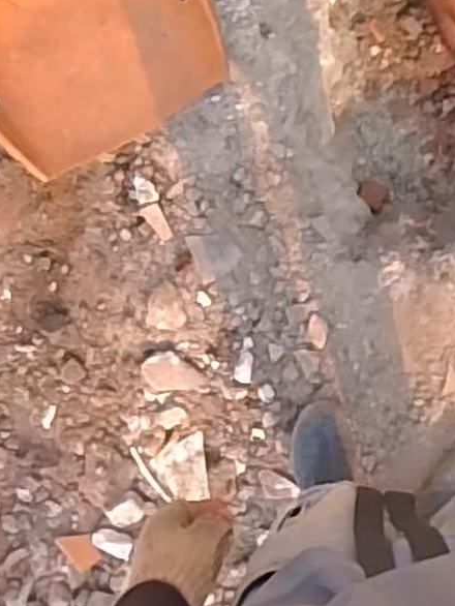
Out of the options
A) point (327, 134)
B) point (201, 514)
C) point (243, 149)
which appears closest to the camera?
point (201, 514)

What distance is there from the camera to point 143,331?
1.322 m

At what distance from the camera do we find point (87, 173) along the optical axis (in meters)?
1.334

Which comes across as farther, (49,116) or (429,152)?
(429,152)

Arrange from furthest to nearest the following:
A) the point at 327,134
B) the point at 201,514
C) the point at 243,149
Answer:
the point at 327,134 > the point at 243,149 > the point at 201,514

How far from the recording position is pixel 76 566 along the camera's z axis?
4.339 ft

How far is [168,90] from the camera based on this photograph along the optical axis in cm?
131.7

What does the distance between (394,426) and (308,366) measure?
17.7 cm

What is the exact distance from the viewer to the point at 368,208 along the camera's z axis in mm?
1413

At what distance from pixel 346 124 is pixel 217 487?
75.2 cm

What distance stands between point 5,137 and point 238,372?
1.834ft

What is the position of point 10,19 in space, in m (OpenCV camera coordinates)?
(-0.368, -0.482, 1.299)

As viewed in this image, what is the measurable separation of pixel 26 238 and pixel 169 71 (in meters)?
0.382

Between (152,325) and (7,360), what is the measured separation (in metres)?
0.269

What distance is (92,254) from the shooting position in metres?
1.344

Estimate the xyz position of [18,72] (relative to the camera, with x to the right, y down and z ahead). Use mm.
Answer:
(-357, -392, 1305)

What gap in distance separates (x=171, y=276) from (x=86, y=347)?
19.5cm

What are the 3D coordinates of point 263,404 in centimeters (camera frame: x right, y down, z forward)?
(6.1, 17.4, 132.3)

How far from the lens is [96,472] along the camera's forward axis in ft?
4.380

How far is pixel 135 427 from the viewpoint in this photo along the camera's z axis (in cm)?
133.3

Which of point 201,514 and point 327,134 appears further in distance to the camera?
point 327,134

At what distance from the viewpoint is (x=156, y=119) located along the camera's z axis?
52.18 inches
